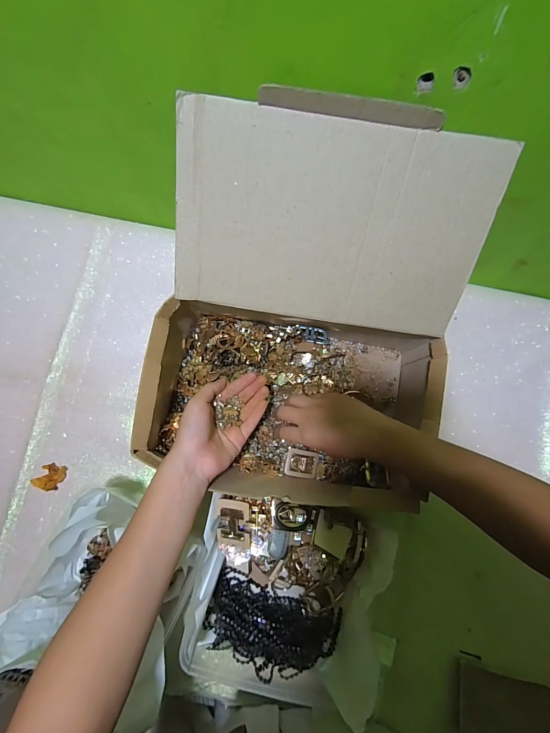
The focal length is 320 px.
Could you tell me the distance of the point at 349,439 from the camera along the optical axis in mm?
343

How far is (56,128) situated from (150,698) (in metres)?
0.60

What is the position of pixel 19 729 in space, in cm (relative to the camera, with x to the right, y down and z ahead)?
(-16.2, 23.1, 20.3)

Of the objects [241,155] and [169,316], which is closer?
[241,155]

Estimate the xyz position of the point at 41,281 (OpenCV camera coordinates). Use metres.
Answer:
(-0.345, -0.125, 0.471)

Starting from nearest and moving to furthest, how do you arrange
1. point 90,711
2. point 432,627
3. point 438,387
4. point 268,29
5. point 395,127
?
point 90,711 < point 268,29 < point 395,127 < point 438,387 < point 432,627

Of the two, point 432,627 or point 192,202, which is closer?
point 192,202

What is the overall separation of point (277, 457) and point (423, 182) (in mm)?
347

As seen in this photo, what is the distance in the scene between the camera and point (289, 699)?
14.08 inches

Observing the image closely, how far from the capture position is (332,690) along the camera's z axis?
1.135 feet

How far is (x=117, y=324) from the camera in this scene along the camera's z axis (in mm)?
473

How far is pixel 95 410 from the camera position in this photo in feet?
1.48

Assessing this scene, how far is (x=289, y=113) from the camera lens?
0.29 metres

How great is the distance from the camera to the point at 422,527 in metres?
0.43

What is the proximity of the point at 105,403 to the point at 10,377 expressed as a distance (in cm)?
13.4

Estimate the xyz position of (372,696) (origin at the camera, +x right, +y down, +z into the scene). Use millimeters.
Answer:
(96, 327, 316)

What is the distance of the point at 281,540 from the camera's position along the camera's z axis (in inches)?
14.07

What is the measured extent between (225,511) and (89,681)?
0.16 meters

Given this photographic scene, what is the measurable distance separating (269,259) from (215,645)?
44.3 cm

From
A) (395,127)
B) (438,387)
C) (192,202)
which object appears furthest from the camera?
(438,387)

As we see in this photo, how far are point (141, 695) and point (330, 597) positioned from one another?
22.5 cm

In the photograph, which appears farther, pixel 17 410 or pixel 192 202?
pixel 17 410

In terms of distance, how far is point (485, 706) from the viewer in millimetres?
393
